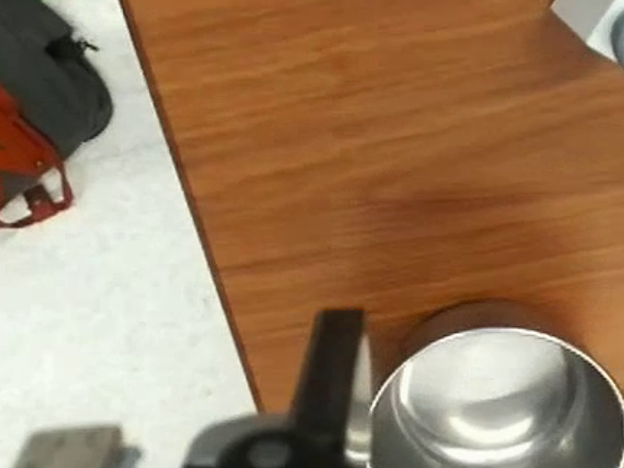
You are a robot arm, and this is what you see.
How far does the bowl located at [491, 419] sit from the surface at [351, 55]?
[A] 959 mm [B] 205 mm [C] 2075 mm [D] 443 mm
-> B
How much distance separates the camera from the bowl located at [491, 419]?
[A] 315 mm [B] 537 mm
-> B
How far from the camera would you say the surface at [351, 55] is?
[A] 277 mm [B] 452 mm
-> B
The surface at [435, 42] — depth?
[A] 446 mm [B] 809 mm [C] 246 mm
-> A
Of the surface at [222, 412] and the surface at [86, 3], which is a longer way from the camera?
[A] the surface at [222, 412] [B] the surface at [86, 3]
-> A
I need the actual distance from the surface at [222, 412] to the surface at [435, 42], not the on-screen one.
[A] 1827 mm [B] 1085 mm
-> B
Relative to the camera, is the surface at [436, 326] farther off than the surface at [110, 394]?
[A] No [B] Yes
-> A
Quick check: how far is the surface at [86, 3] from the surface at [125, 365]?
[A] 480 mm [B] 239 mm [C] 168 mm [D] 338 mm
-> A
